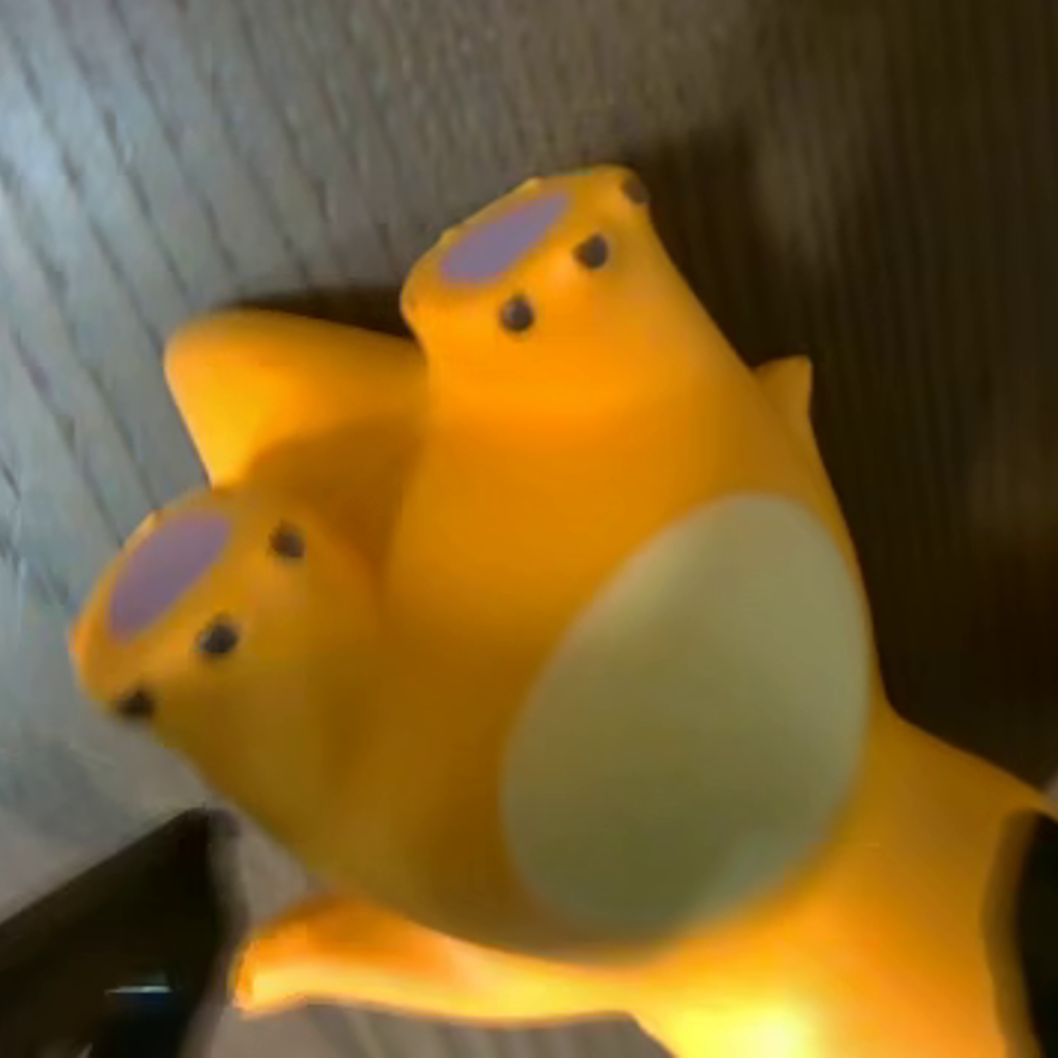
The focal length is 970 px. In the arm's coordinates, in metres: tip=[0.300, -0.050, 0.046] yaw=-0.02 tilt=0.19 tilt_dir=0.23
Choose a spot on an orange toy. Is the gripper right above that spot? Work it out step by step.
Orange toy: pixel (484, 636)
Going straight down, the gripper lands at: (592, 867)
Gap right in the image ~ -0.011 m
Gap up in the image ~ 0.030 m
Image right, in the arm's axes = (cos(yaw), sin(yaw)) = (cos(-0.02), sin(-0.02)) = (1.000, -0.020)
Image up, in the arm's axes = (-sin(yaw), cos(yaw)) = (0.020, 1.000)
Move = gap right * image right + gap up * image up = -0.011 * (1.000, -0.020) + 0.030 * (0.020, 1.000) = (-0.010, 0.030) m
Target = tip + move = (0.300, -0.050) + (-0.010, 0.030) = (0.290, -0.020) m
Distance to move = sqrt((-0.010)**2 + 0.030**2) = 0.032 m
Lined up (within 0.02 m)? 0.032 >= 0.02, so no
